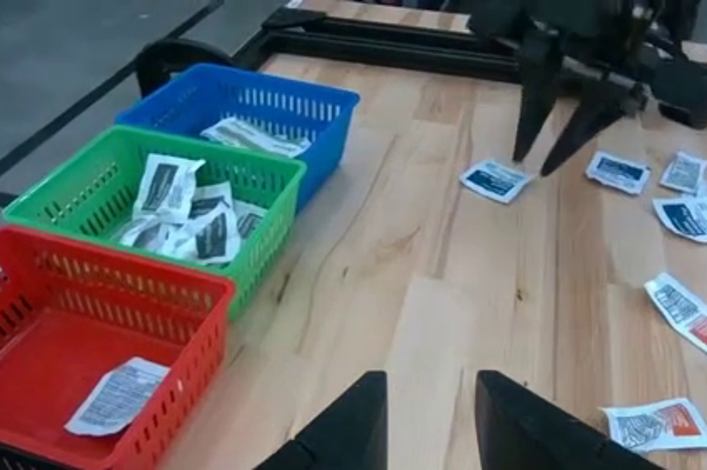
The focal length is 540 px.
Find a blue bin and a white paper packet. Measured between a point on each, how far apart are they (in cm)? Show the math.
Blue bin: at (299, 109), depth ≈ 44.9 cm
White paper packet: at (117, 400), depth ≈ 28.7 cm
Gap in the image plane ≈ 22.6 cm
Depth gap = 44.9 - 28.7 = 16.2 cm
Straight-line distance = √(gap in the image plane² + depth gap²) = √(22.6² + 16.2²) = 27.8 cm
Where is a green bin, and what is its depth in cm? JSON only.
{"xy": [75, 205], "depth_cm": 35.8}
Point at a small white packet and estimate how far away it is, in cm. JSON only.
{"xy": [702, 325], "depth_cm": 34.4}
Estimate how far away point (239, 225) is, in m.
0.37
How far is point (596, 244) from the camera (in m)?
0.40
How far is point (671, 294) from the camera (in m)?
0.36
